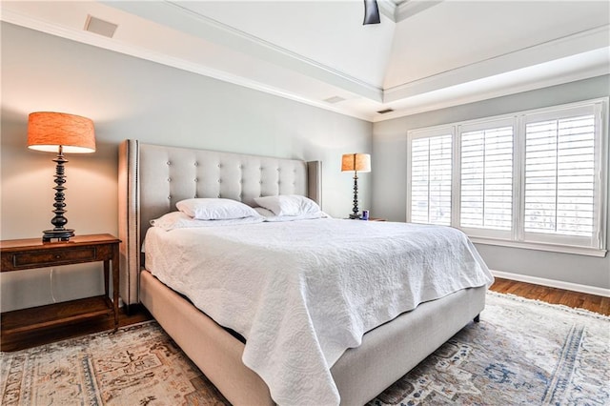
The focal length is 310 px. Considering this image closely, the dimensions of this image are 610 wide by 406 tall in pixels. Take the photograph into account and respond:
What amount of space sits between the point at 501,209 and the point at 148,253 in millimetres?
3965

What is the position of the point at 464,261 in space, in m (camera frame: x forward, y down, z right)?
(2.25, 0.43, 1.17)

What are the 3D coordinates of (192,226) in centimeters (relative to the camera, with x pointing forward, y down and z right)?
(242, 19, -90)

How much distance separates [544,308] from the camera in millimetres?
2789

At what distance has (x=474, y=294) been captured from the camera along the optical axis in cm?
226

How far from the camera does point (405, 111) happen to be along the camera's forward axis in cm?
474

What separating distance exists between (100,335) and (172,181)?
1378 millimetres

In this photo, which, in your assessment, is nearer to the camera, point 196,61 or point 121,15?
point 121,15

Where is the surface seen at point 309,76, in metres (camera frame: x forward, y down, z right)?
(3.42, -1.41, 0.05)

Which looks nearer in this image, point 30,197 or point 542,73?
point 30,197

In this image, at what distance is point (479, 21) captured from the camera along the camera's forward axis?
10.1ft

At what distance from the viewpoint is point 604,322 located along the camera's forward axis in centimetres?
247

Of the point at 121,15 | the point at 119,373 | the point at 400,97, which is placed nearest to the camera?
the point at 119,373

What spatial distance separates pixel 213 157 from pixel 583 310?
3.77 meters

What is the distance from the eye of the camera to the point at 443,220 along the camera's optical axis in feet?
14.4

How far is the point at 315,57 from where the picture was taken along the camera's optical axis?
3.39m

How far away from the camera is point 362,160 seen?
427 cm

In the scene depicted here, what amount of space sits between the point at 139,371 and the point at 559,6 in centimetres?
431

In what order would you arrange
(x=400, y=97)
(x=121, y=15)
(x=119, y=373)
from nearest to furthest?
(x=119, y=373), (x=121, y=15), (x=400, y=97)

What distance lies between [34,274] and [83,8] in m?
2.03

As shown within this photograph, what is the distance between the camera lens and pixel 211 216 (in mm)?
2615

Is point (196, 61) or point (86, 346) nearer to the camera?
point (86, 346)

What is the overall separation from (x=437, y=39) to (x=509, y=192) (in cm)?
200
